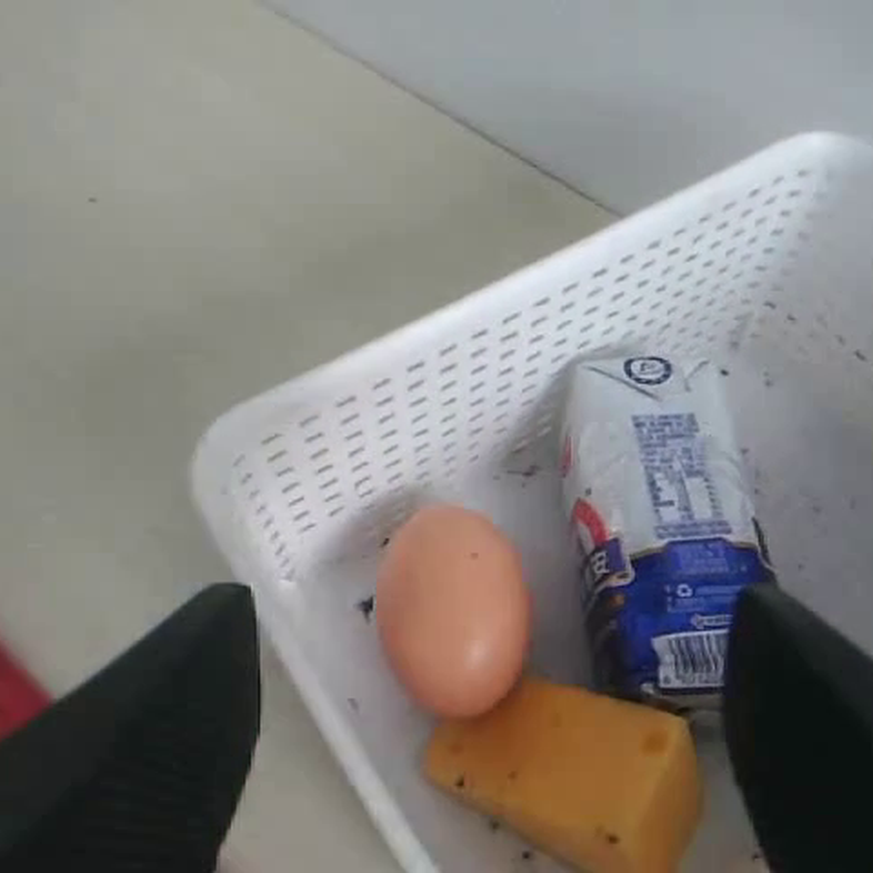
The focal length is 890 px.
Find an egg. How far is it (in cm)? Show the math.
Location: (450, 586)
Edges: (452, 506), (452, 715)
Size in the image = 715 − 506 = 209 px
Real size ≈ 5.4 cm
Depth = focal length × real size ÷ size in the image = 890 × 5.4 ÷ 209 = 23.0 cm
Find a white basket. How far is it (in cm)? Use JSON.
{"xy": [810, 268], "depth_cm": 29.0}
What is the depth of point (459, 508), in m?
0.24
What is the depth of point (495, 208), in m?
0.36
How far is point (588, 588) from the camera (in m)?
0.24
